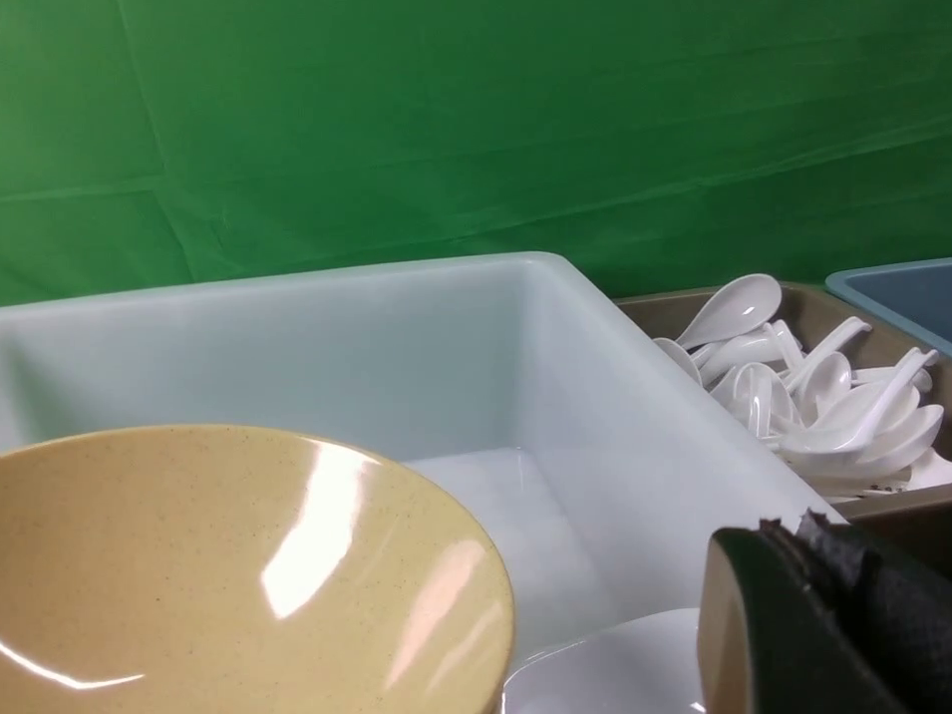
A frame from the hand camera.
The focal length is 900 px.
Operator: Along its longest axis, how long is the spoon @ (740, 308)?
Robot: 3.3in
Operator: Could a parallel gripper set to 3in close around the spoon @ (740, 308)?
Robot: yes
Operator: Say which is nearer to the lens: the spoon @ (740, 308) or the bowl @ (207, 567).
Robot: the bowl
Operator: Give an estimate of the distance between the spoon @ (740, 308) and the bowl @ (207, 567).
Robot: 18.9in
